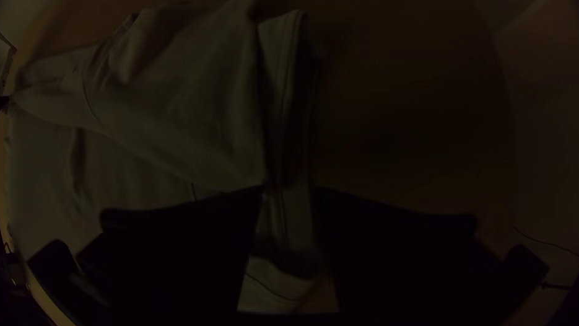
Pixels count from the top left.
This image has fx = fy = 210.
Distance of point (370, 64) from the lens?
15.4 cm.
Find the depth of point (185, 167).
11.0 cm.
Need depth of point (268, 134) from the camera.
10.3 cm.
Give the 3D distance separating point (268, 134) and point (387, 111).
10.5 cm.
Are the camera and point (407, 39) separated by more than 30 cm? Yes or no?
No.
